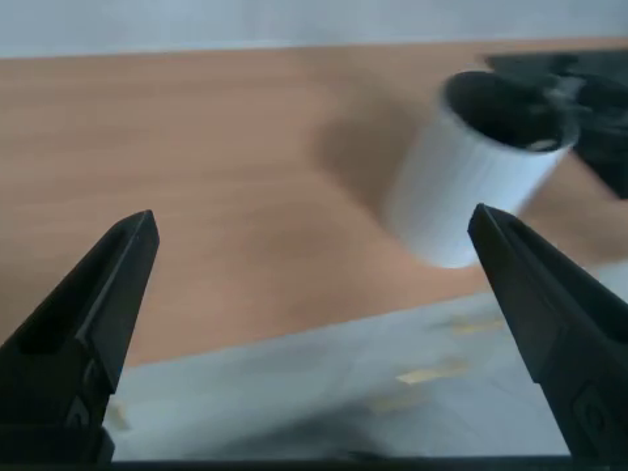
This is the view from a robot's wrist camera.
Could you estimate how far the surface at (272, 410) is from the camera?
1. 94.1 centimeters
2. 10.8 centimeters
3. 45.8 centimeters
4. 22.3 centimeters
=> 1.
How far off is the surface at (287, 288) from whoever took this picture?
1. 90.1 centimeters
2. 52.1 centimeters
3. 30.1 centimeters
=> 2.
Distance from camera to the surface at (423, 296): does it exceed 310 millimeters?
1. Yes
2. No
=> 1.
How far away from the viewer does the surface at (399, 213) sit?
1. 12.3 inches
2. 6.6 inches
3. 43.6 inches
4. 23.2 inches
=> 4.
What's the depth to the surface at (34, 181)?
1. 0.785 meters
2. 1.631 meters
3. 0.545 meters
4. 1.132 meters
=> 3.
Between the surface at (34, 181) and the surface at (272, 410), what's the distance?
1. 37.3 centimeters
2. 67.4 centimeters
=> 2.
